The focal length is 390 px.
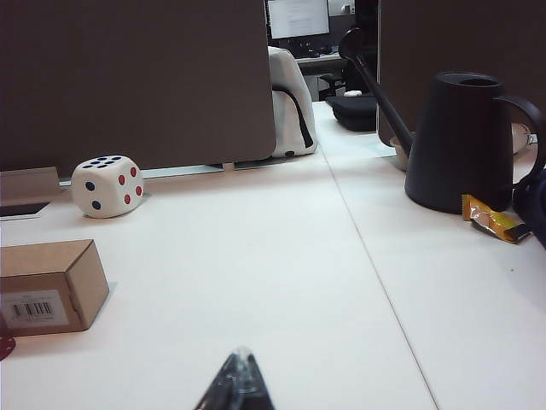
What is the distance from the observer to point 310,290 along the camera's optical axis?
1.331 ft

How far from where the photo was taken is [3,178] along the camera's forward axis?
0.732 meters

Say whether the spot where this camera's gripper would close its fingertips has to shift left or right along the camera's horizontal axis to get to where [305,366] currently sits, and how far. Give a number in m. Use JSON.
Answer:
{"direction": "right", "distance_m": 0.031}

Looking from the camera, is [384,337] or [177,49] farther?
[177,49]

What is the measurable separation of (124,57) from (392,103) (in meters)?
0.488

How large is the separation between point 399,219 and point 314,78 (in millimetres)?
3141

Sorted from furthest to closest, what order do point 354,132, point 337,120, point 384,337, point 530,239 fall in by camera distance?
point 337,120 > point 354,132 > point 530,239 > point 384,337

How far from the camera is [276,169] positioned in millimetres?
780

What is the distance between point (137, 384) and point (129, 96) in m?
0.549

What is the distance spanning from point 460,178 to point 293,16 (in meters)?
3.381

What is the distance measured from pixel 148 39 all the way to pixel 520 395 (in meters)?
0.701

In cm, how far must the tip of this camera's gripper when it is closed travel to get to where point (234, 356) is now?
25.4

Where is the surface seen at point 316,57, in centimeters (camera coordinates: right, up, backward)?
(35.1, 134.5, -358.4)

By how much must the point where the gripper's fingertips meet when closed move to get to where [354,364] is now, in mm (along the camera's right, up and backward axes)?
(70, -92, -217)

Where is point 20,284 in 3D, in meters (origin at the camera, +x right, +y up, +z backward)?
(-0.236, -0.074, -0.357)

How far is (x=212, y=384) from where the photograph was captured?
301 millimetres

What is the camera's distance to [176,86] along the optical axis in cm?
70.9

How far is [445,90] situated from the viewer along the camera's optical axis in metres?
0.510

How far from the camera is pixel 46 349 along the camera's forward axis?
35.7 cm

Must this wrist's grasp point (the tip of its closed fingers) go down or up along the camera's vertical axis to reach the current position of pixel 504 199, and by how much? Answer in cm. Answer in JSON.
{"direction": "up", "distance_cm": 4.3}

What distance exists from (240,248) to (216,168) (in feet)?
1.167

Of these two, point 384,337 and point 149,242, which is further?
point 149,242

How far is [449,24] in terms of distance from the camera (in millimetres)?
664

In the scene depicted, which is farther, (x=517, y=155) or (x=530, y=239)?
(x=517, y=155)

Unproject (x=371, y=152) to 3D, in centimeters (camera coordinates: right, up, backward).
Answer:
(20.0, 11.0, -83.0)

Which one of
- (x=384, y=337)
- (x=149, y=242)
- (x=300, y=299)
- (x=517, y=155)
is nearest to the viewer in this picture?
(x=384, y=337)

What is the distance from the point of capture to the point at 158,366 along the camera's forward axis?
0.328 meters
